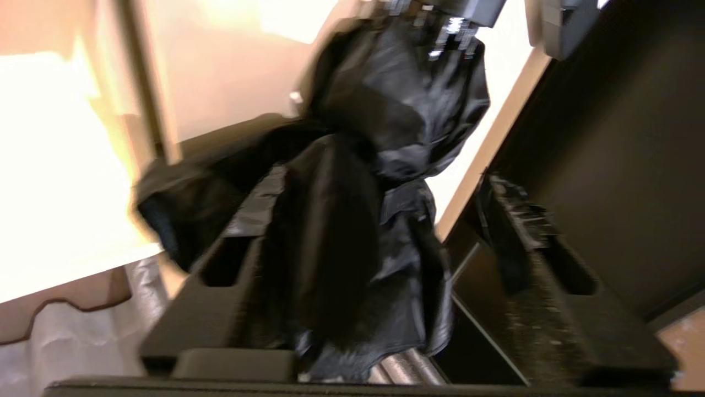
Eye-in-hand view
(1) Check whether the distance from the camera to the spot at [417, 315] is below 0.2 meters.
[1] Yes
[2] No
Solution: [1]
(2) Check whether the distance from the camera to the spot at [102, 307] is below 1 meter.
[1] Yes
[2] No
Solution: [1]
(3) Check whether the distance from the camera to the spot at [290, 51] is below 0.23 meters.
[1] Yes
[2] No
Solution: [1]
